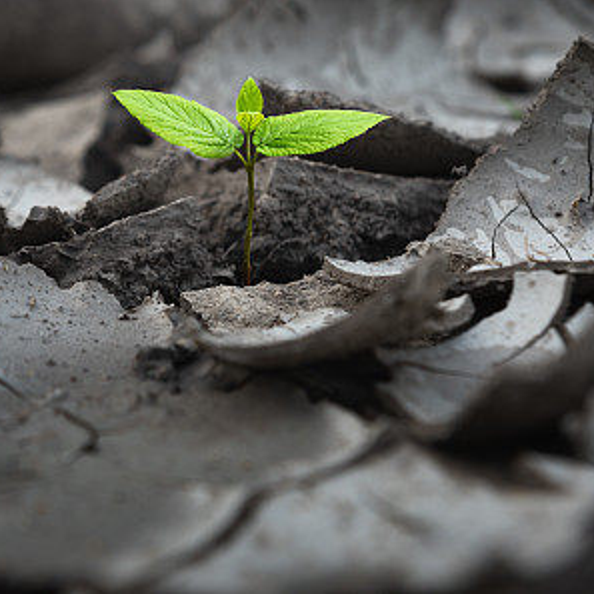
How wide do my fingers need to spread to hold the green seedling at x=245, y=133 (cm)? -> 4.5
Could you tell me how long the green leaf at x=313, y=131 is in the real world (cm)? -> 2.2
Depth to the green seedling at x=245, y=133, please. In cm, please. -> 22.5
